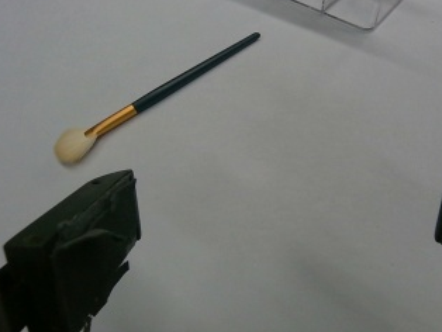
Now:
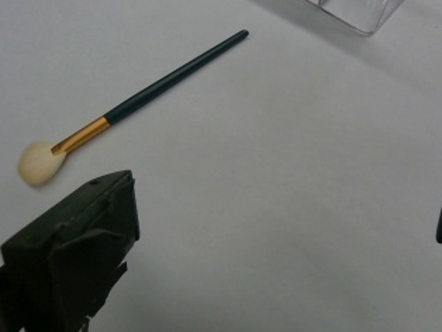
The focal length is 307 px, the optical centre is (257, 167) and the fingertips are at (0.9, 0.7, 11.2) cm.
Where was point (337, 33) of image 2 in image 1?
[340, 31]
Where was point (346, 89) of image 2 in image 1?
[351, 75]
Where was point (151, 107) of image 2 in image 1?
[174, 97]
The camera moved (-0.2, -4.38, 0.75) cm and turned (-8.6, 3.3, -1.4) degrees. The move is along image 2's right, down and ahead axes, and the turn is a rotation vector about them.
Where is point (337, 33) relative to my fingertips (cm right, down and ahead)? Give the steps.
In image 1: (340, 31)
Lens distortion: small
Corrected for the turn = (340, 31) rotated by (8.6, -3.3, 1.4) degrees = (331, -24)
Parallax in y = -24 − 33 = -57 px
Pixels from centre = -24 − 167 = -191 px
Depth = (focal length × move down − pixels from centre × move ahead) / parallax = (307 × (-4.38) − (-191) × 0.75) / (-57) = (-1344.66 − (-143.25)) / (-57) = -1201.41 / (-57) = 21.1 cm
Right of the camera = (x − centre x) × depth / focal length = (337 − 257) × 21.1 / 307 = 5.5 cm
Down from the camera = (y − centre y) × depth / focal length = (33 − 167) × 21.1 / 307 = -9.2 cm
From the fingertips = (right, down, depth) − fingertips = (5.5, -9.2, 21.1) − (0.9, 0.7, 11.2) = (4.6, -9.9, 9.9) cm
Between the fingers? no
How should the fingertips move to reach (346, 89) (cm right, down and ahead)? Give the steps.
In image 1: (351, 75)
Lens distortion: small
Corrected for the turn = (351, 75) rotated by (8.6, -3.3, 1.4) degrees = (340, 26)
Parallax in y = 26 − 89 = -63 px
Pixels from centre = 26 − 167 = -141 px
Depth = (focal length × move down − pixels from centre × move ahead) / parallax = (307 × (-4.38) − (-141) × 0.75) / (-63) = (-1344.66 − (-105.75)) / (-63) = -1238.91 / (-63) = 19.7 cm
Right of the camera = (x − centre x) × depth / focal length = (346 − 257) × 19.7 / 307 = 5.7 cm
Down from the camera = (y − centre y) × depth / focal length = (89 − 167) × 19.7 / 307 = -5.0 cm
From the fingertips = (right, down, depth) − fingertips = (5.7, -5.0, 19.7) − (0.9, 0.7, 11.2) = (4.8, -5.7, 8.5) cm
Between the fingers? no
